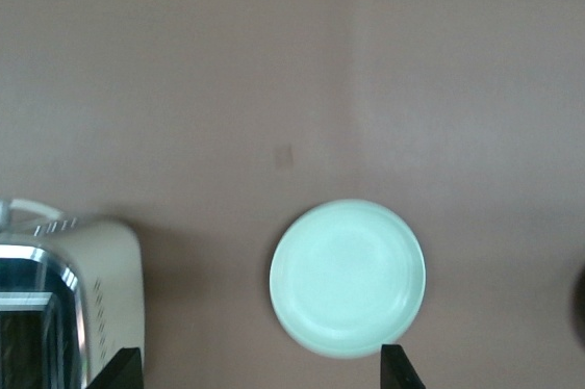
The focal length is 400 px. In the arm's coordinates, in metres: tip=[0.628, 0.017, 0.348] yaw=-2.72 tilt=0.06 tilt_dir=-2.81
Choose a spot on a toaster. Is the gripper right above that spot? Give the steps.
Toaster: at (49, 284)
Going straight down, the gripper lands at: (265, 225)
Offset right in the picture: about -0.177 m
Offset up in the picture: about -0.015 m
Picture right, in the arm's axes = (cos(yaw), sin(yaw)) = (cos(-2.72), sin(-2.72)) = (-0.912, -0.409)
Picture up, in the arm's axes = (-sin(yaw), cos(yaw)) = (0.409, -0.912)
Move = offset right * picture right + offset up * picture up = -0.177 * (-0.912, -0.409) + (-0.015) * (0.409, -0.912) = (0.155, 0.086) m
Goal = tip + move = (0.628, 0.017) + (0.155, 0.086) = (0.783, 0.103) m
Length of the move = sqrt(0.155^2 + 0.086^2) = 0.177 m
Lined up (within 0.02 m)? 0.177 >= 0.02, so no
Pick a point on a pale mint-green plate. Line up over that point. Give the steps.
Pale mint-green plate: at (347, 270)
Going straight down, the gripper lands at: (265, 225)
Offset right in the picture: about 0.103 m
Offset up in the picture: about -0.061 m
Picture right, in the arm's axes = (cos(yaw), sin(yaw)) = (cos(-2.72), sin(-2.72)) = (-0.912, -0.409)
Picture up, in the arm's axes = (-sin(yaw), cos(yaw)) = (0.409, -0.912)
Move = offset right * picture right + offset up * picture up = 0.103 * (-0.912, -0.409) + (-0.061) * (0.409, -0.912) = (-0.119, 0.014) m
Goal = tip + move = (0.628, 0.017) + (-0.119, 0.014) = (0.509, 0.031) m
Length of the move = sqrt((-0.119)^2 + 0.014^2) = 0.120 m
Lined up before the move (within 0.02 m)? 0.120 >= 0.02, so no
